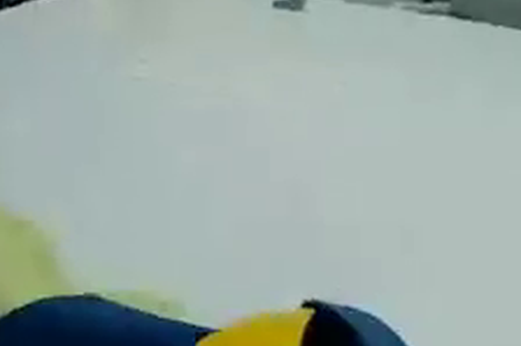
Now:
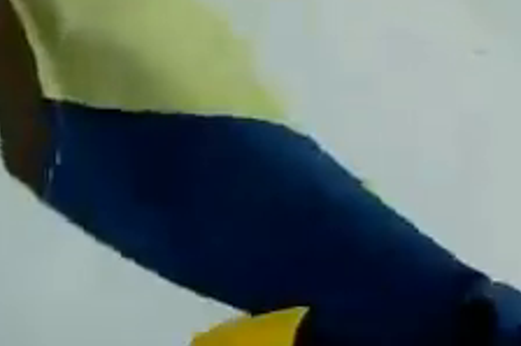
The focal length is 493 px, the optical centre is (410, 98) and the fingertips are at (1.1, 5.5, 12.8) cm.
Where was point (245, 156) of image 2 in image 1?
[57, 330]
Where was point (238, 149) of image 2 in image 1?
[50, 327]
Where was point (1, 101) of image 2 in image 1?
out of view
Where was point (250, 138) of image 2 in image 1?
[53, 314]
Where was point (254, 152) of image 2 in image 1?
[63, 323]
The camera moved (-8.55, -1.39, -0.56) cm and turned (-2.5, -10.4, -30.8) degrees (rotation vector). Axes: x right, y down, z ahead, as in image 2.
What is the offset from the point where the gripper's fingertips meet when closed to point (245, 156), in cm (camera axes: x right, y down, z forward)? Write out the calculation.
Same point in image 1: (57, 330)
Lens distortion: too large to triangulate
Depth ≈ 17.3 cm
Right of the camera ≈ -6.1 cm
Down from the camera ≈ 2.2 cm
Offset = (right, down, depth) - fingertips = (-6.1, 2.2, 17.3) - (1.1, 5.5, 12.8) = (-7.2, -3.3, 4.5) cm
Would closing now pinch that exact spot? no
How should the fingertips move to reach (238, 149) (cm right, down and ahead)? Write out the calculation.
Same point in image 1: (50, 327)
Lens distortion: too large to triangulate
Depth ≈ 17.3 cm
Right of the camera ≈ -6.3 cm
Down from the camera ≈ 1.9 cm
Offset = (right, down, depth) - fingertips = (-6.3, 1.9, 17.3) - (1.1, 5.5, 12.8) = (-7.4, -3.6, 4.5) cm
Would closing now pinch that exact spot? no
